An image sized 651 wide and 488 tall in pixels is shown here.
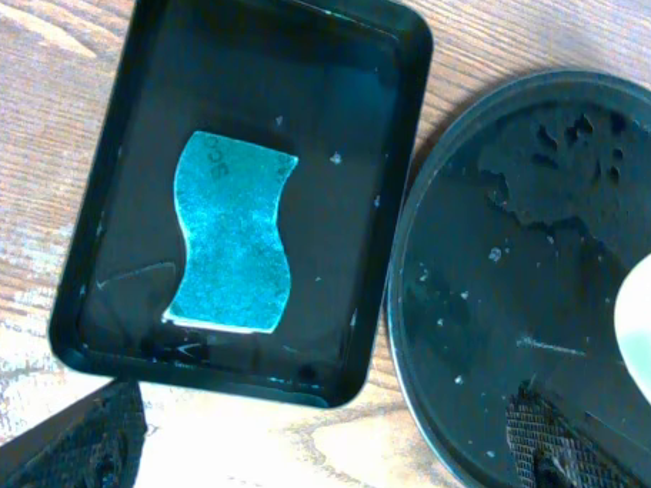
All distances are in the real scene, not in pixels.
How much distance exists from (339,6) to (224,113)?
112mm

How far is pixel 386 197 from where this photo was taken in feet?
1.085

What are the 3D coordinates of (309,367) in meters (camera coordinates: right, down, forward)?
(-0.011, 0.085, 0.320)

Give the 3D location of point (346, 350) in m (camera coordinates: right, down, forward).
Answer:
(0.014, 0.074, 0.325)

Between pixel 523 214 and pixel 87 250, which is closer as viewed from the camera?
pixel 87 250

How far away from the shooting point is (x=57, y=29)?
288 mm

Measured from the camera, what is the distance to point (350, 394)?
1.016ft

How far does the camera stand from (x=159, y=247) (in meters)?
0.297

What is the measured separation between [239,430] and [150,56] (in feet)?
0.830

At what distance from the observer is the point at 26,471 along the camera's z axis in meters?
0.061

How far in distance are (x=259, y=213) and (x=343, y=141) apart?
8.1 centimetres

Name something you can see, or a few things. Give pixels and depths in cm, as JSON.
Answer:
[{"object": "round tray", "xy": [524, 270], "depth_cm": 36.6}, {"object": "smaller rectangular black tray", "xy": [346, 197], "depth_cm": 33.1}, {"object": "blue-green sponge", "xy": [234, 231], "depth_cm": 30.2}]

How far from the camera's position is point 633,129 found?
39.5cm

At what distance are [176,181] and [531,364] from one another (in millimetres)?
300

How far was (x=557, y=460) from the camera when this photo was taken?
0.078m

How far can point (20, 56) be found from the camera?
28.2 cm

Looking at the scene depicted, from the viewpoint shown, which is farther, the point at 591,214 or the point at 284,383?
the point at 591,214

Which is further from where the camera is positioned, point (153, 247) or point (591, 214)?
point (591, 214)
